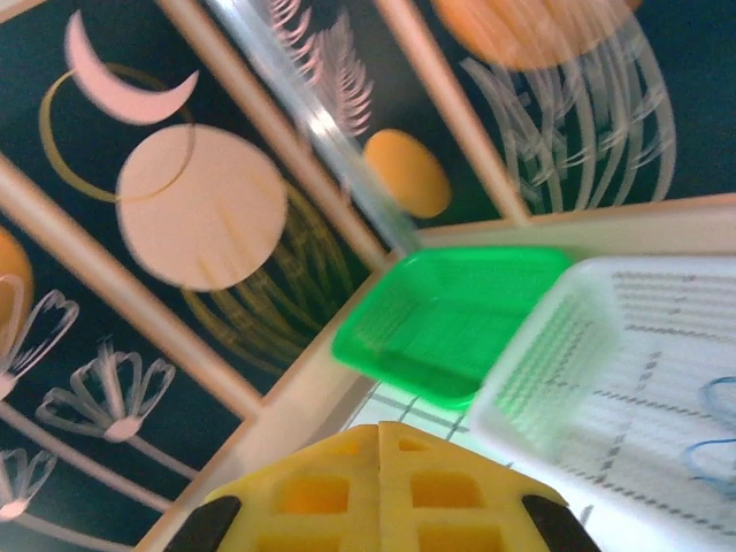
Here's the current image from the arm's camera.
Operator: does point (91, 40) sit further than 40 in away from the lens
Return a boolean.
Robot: false
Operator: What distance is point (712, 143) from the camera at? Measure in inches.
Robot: It's roughly 17.5 in from the lens.
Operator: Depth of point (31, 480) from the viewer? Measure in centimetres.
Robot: 58.3 cm or so.
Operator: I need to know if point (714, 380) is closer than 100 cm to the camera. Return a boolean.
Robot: true
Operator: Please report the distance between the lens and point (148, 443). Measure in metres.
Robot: About 0.660 m.
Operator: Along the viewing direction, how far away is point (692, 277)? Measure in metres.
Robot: It's roughly 0.445 m from the lens.
